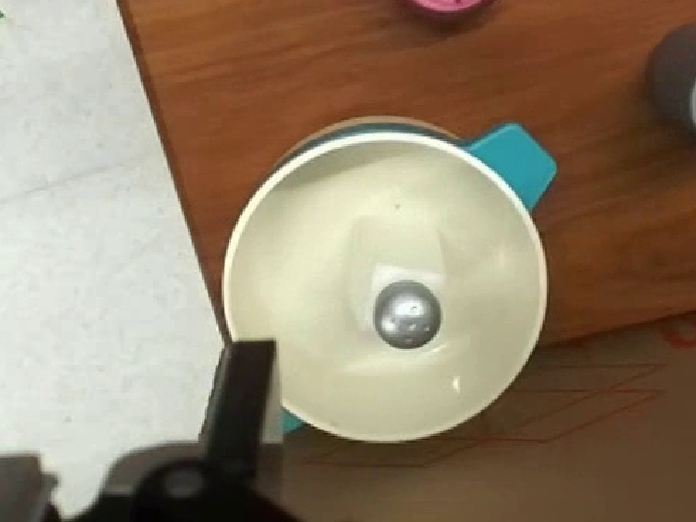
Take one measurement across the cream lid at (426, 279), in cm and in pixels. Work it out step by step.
True span: about 12.3 cm
Endpoints: (222, 277), (548, 281)
Apparent span = sqrt((548 - 222)^2 + (281 - 277)^2) = 326 px
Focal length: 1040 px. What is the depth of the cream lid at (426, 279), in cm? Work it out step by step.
Depth = focal length * true span / apparent span = 1040 * 12.3 / 326 = 39.2 cm
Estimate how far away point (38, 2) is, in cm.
115.9
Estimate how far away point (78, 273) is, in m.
1.253
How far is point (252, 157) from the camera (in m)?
0.444
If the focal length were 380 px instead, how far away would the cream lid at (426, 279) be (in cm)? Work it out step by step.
Depth = focal length * true span / apparent span = 380 * 12.3 / 326 = 14.3 cm
